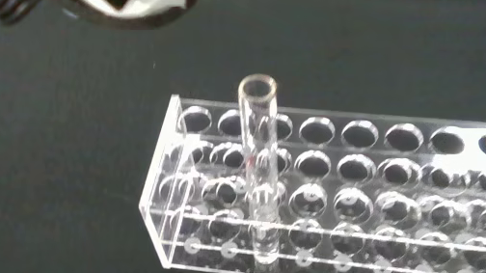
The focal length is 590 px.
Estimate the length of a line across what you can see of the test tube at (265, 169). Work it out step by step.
Real size: about 1.6 cm
Edges: (246, 170), (277, 169)
Size in pixels = sqrt((277 - 246)^2 + (170 - 169)^2) = 31 px
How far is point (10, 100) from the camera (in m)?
0.461
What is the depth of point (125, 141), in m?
0.432
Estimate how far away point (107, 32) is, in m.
0.493
